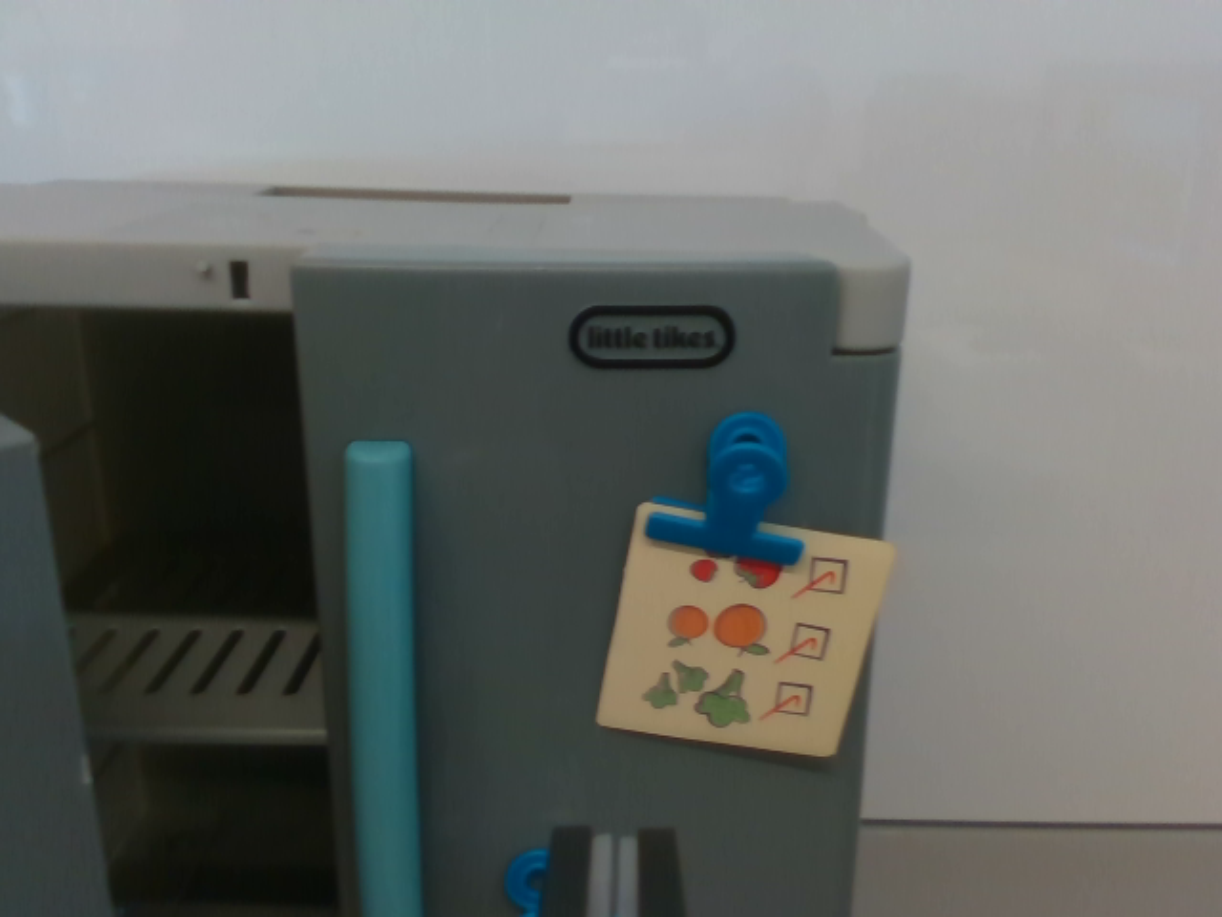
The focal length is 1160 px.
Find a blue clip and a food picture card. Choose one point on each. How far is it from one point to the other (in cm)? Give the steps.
Blue clip: at (736, 486), depth ≈ 34.0 cm
Food picture card: at (749, 639), depth ≈ 36.3 cm
Gap in the image plane ≈ 4.8 cm
Depth gap = 36.3 − 34.0 = 2.3 cm
Distance = √(gap in the image plane² + depth gap²) = √(4.8² + 2.3²) = 5.3 cm
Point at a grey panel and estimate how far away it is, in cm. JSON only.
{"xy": [39, 709], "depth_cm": 28.7}
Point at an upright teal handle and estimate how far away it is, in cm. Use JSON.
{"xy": [380, 671], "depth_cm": 35.4}
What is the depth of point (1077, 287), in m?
0.57
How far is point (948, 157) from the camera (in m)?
0.56
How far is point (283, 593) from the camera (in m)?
0.55
